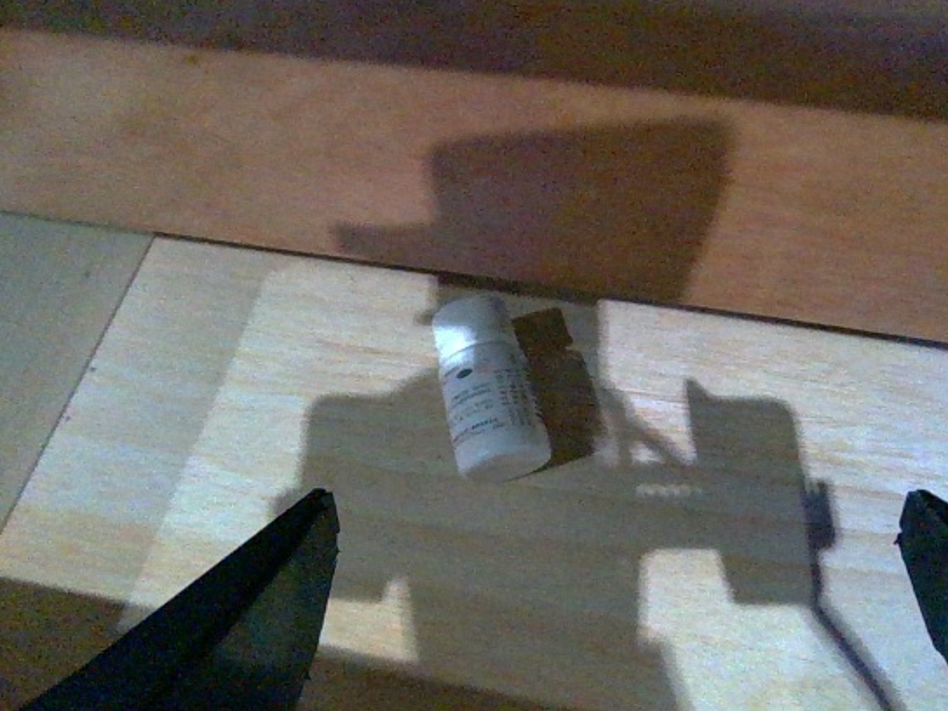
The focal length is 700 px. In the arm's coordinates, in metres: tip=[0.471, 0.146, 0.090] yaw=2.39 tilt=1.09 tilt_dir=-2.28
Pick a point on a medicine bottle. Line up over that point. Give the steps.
Medicine bottle: pixel (501, 441)
Going straight down, the gripper lands at: (609, 669)
Gap right in the picture ≈ -0.031 m
Gap up in the picture ≈ 0.057 m
Picture right, in the arm's axes = (cos(yaw), sin(yaw)) = (cos(2.39), sin(2.39)) = (-0.731, 0.683)
Picture up, in the arm's axes = (-sin(yaw), cos(yaw)) = (-0.683, -0.731)
Move = gap right × picture right + gap up × picture up = -0.031 × (-0.731, 0.683) + 0.057 × (-0.683, -0.731) = (-0.016, -0.063) m
New position = tip + move = (0.471, 0.146) + (-0.016, -0.063) = (0.455, 0.083) m
Distance to move = √((-0.016)² + (-0.063)²) = 0.065 m
Lined up to begin with (within 0.02 m)? 0.065 ≥ 0.02, so no
